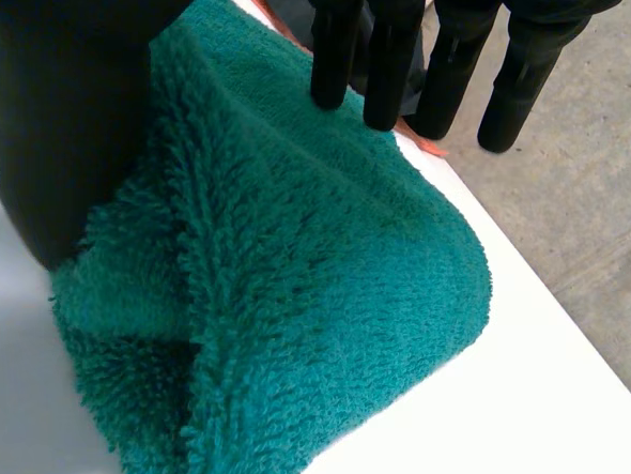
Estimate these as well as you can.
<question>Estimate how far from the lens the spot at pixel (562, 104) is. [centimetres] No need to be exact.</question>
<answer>It's 64 centimetres away.</answer>
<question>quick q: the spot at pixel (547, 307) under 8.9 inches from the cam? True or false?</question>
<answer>False</answer>
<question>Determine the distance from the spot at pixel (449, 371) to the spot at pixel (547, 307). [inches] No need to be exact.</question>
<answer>I get 14 inches.</answer>
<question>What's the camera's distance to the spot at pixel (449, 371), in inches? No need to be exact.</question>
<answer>Its depth is about 8 inches.</answer>
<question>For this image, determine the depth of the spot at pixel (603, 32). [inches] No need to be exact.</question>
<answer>It's roughly 24 inches from the lens.</answer>
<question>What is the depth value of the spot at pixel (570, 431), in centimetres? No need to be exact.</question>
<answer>Approximately 27 centimetres.</answer>
